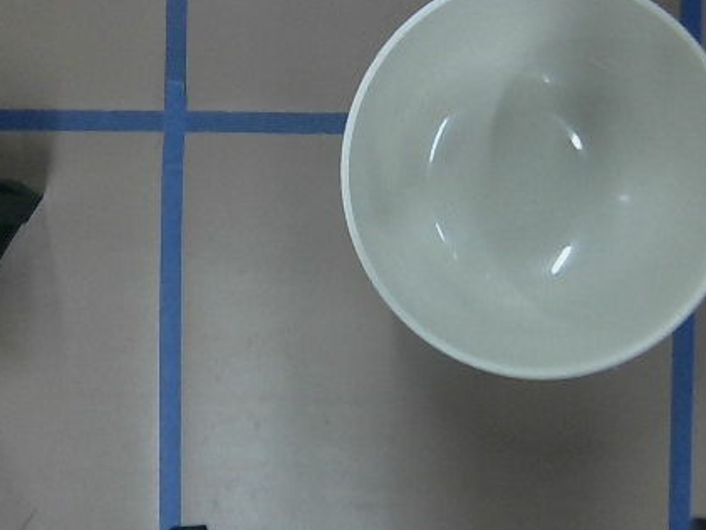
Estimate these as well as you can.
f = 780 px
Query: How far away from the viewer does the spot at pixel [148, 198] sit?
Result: Approx. 373mm
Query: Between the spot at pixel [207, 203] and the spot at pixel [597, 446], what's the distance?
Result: Approx. 217mm
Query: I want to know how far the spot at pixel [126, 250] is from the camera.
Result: Approx. 374mm
